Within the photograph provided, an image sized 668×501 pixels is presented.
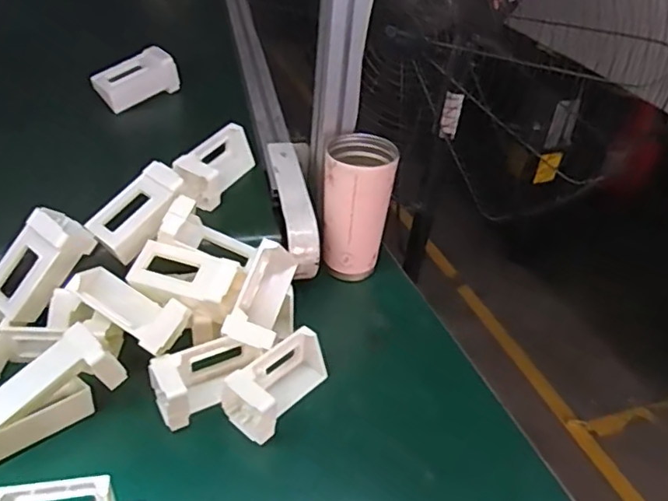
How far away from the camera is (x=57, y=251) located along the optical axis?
574mm

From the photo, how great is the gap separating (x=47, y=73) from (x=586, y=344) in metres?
1.652

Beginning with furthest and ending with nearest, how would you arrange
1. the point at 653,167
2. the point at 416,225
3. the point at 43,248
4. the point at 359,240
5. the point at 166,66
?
the point at 653,167 > the point at 416,225 > the point at 166,66 > the point at 359,240 > the point at 43,248

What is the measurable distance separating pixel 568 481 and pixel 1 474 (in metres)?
1.320

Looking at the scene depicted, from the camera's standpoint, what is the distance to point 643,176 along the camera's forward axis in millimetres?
2128

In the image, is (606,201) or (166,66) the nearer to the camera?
(166,66)

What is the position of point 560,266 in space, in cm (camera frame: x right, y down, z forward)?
(78.4, 5.5, 208.3)

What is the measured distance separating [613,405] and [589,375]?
0.109 m

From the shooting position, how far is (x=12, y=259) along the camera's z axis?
58.2 cm

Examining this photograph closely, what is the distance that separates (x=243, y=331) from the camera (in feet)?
1.905

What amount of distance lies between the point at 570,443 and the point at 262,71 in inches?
47.11

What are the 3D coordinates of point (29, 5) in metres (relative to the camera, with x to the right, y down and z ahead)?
(-0.554, -0.444, 1.050)

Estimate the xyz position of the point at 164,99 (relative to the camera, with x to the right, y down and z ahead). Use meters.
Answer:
(-0.254, -0.227, 0.875)

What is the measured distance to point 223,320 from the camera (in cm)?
58.7

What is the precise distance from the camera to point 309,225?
0.682m

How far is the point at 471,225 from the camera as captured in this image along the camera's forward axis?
191.8cm

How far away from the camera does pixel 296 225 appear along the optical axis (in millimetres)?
684

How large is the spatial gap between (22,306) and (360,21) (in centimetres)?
46.2

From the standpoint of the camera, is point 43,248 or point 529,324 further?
point 529,324

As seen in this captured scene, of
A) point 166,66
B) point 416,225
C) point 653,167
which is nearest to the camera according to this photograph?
point 166,66

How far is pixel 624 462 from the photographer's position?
1.469 m

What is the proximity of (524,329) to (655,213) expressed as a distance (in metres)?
0.706

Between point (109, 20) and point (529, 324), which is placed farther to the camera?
point (529, 324)
